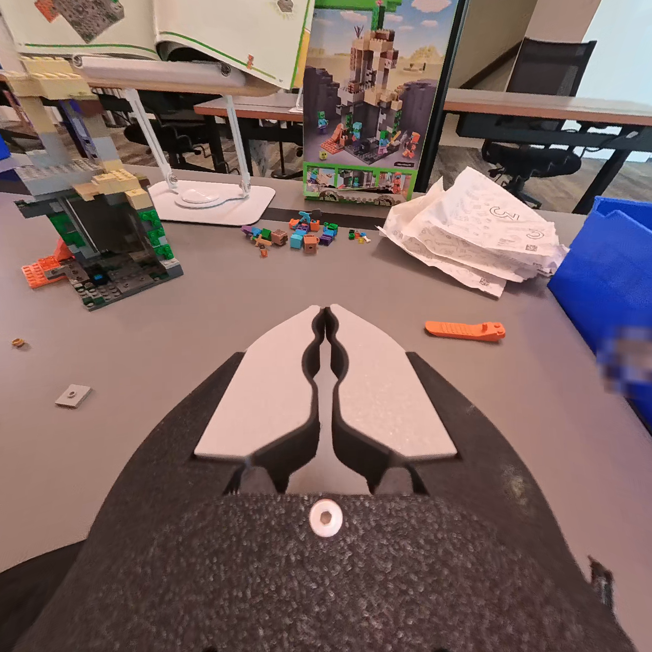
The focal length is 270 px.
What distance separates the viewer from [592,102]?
4.911ft

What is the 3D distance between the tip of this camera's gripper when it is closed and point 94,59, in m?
0.457

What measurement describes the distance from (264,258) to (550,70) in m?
2.656

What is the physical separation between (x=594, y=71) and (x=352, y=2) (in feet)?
15.962

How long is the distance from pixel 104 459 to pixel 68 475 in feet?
0.062

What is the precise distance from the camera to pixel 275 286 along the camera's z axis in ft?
1.027

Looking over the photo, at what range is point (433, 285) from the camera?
32.4 centimetres

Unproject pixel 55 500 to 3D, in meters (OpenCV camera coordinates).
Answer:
(-0.158, 0.102, 0.160)

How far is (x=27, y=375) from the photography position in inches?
8.58

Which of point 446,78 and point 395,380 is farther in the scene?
point 446,78

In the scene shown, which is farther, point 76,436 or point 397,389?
point 76,436

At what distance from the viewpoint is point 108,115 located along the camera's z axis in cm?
424.0

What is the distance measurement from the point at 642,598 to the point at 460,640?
0.658ft

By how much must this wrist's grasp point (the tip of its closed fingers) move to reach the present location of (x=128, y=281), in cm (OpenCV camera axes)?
(-21.4, -4.0, 15.2)

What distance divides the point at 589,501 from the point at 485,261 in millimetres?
251

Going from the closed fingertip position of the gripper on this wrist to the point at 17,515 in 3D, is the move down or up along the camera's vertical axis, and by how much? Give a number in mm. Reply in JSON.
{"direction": "down", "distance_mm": 115}

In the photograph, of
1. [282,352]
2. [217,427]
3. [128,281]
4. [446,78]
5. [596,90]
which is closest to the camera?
[217,427]

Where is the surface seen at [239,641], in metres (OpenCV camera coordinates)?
(-0.012, 0.043, 0.037)

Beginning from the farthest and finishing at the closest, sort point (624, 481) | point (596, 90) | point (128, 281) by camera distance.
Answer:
point (596, 90) > point (128, 281) > point (624, 481)

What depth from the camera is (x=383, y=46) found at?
0.361 metres

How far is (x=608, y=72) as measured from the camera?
3.134 metres

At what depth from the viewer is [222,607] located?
4.0cm

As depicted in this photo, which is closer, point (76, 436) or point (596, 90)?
point (76, 436)

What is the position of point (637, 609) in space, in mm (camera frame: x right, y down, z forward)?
(155, 141, 137)

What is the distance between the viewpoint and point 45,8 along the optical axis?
0.325 meters

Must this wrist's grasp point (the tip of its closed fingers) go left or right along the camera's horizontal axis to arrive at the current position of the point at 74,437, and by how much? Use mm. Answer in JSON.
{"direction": "left", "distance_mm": 170}

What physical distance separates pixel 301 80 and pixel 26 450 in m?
0.432
